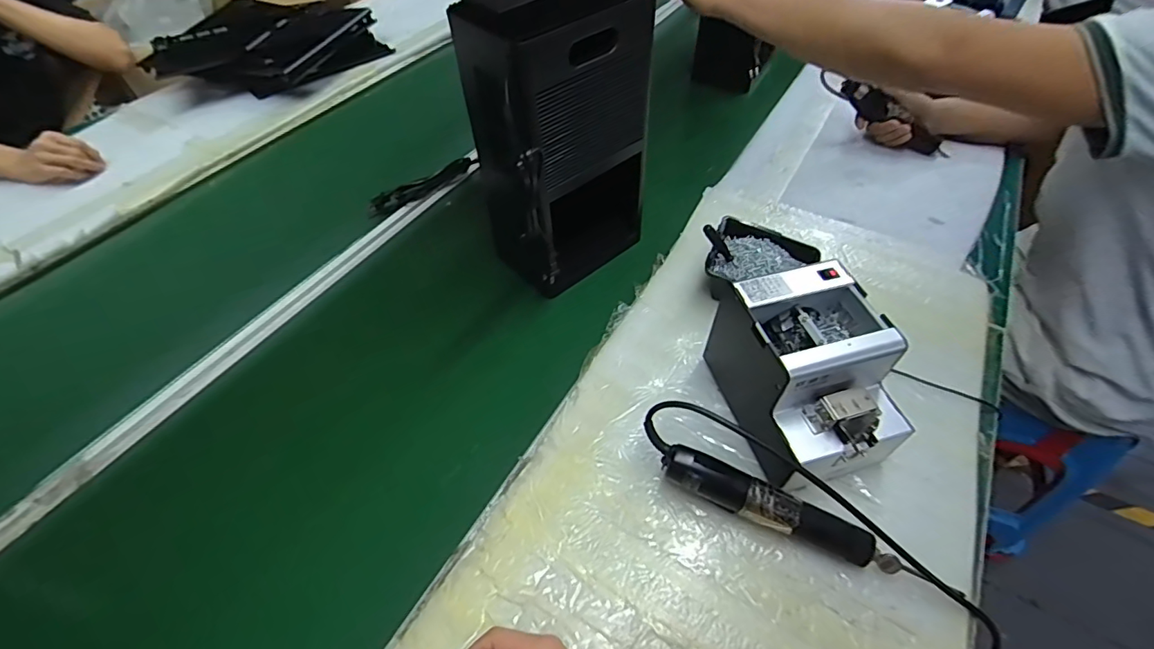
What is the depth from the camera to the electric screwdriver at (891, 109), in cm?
91.5
